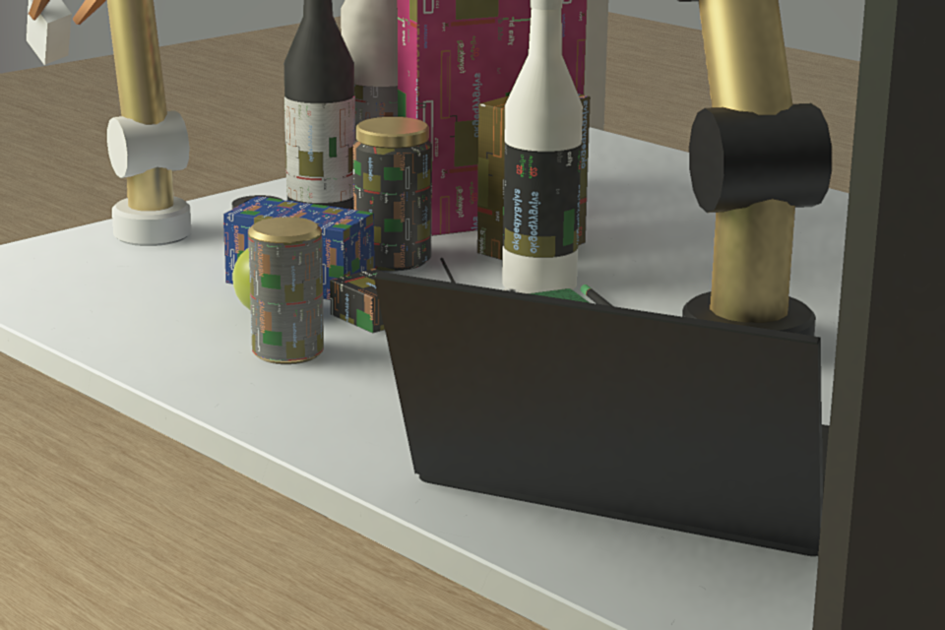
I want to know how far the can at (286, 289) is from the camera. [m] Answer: roughly 1.67 m
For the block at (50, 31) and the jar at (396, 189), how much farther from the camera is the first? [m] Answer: roughly 0.32 m
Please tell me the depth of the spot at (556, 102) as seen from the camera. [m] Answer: roughly 1.82 m
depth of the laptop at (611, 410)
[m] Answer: roughly 1.34 m
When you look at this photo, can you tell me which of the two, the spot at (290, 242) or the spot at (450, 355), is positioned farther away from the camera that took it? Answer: the spot at (290, 242)
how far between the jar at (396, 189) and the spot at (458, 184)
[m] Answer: roughly 0.15 m
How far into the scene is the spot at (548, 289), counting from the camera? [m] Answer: roughly 1.88 m
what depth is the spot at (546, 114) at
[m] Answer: roughly 1.82 m
